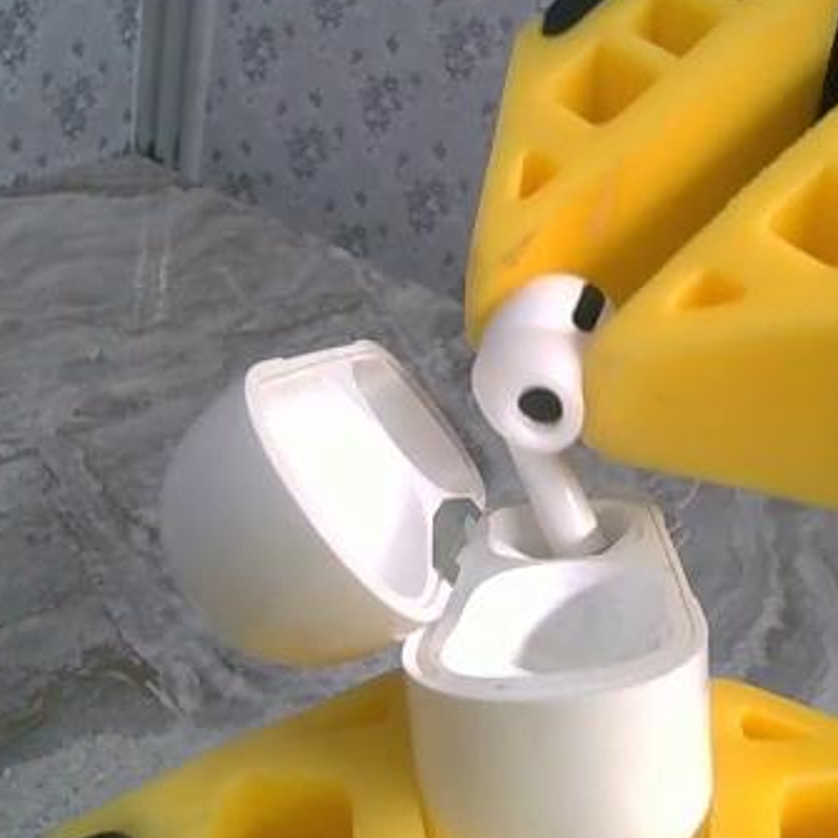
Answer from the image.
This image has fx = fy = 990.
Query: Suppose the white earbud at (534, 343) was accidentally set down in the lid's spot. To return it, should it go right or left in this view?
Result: Right.
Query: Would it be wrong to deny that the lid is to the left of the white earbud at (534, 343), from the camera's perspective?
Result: Yes.
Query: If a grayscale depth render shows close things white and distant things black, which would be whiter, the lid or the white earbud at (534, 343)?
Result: The lid.
